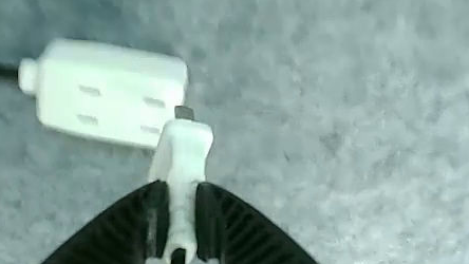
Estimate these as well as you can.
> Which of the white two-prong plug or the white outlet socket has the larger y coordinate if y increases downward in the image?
The white two-prong plug.
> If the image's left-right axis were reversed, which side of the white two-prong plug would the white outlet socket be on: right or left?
Right.
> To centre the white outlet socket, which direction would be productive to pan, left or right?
Left.
